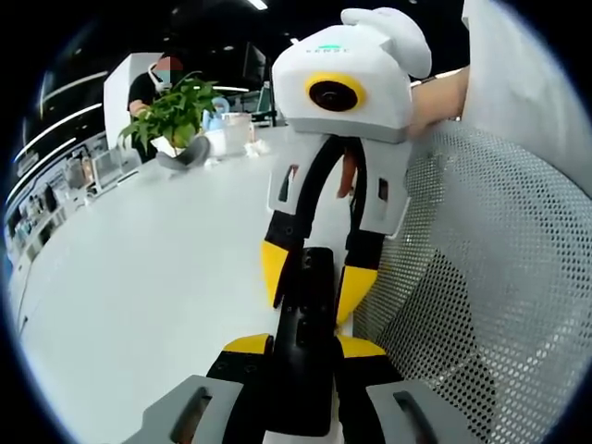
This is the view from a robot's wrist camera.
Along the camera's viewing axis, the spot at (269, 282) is 5.4 in out.
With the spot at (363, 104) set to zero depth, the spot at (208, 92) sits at 13.9 in.
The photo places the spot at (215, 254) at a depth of 7.6 in.
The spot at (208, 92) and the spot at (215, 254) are 22.5 in apart.
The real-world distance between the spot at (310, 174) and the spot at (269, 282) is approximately 3.1 in.
